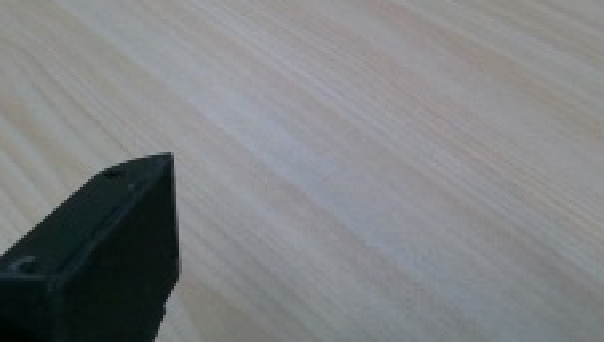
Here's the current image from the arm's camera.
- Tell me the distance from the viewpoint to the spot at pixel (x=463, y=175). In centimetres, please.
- about 16.3 cm
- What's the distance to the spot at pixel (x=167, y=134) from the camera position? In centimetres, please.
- about 17.3 cm
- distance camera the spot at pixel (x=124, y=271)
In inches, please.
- about 3.2 in
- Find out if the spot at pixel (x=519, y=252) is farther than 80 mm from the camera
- yep
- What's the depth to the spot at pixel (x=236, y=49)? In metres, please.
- about 0.192 m
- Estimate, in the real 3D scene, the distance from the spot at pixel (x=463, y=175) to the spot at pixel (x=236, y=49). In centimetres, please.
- about 8.4 cm
